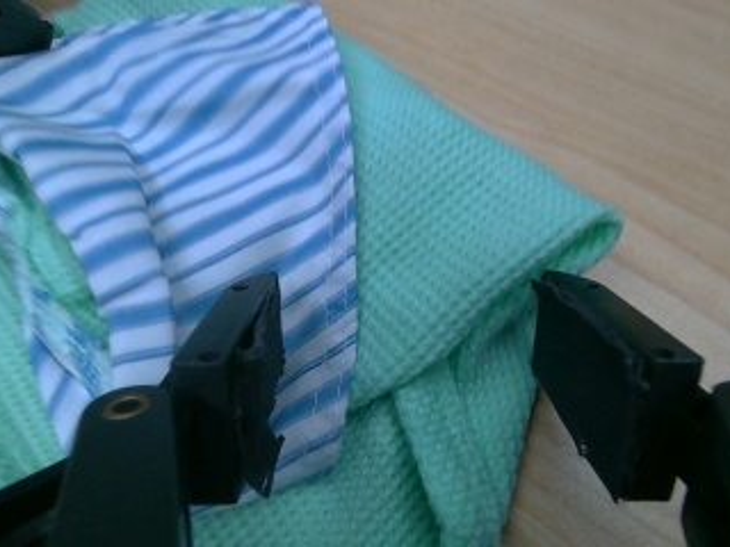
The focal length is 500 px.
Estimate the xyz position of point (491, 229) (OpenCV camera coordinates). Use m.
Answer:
(0.024, -0.008, 0.094)

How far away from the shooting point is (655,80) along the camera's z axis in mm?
147

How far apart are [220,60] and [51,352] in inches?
3.00

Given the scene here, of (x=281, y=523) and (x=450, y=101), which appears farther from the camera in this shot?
(x=450, y=101)

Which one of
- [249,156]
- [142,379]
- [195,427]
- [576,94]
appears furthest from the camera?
[576,94]

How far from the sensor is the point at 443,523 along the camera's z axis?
0.262 ft

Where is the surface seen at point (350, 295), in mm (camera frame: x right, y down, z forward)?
(-3, 4, 92)

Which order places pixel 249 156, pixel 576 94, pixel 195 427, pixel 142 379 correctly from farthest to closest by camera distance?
1. pixel 576 94
2. pixel 249 156
3. pixel 142 379
4. pixel 195 427

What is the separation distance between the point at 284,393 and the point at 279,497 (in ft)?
0.058

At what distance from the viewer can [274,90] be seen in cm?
11.3

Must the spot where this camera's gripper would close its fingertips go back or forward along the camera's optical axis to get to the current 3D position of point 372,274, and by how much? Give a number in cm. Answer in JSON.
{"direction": "back", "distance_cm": 1.8}

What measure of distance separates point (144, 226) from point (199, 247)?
0.46 inches

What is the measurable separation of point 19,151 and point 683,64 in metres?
0.179

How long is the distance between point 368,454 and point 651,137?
0.117 m

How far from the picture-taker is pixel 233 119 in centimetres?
11.5

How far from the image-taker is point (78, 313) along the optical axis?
98mm

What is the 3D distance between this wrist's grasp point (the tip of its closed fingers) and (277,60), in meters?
0.065

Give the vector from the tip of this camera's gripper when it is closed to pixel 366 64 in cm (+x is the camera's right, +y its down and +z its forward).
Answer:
(-0.9, -5.7, 0.6)

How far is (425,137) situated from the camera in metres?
0.104

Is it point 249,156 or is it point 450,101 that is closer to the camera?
point 249,156

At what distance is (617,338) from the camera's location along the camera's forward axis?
0.066 m

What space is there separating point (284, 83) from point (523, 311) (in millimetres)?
73

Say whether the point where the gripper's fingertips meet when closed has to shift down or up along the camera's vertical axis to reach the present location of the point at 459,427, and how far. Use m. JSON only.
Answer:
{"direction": "down", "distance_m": 0.020}

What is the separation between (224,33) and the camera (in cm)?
12.9

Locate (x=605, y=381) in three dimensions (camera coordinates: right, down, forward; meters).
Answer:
(0.033, 0.015, 0.067)

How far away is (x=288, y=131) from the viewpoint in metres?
0.109
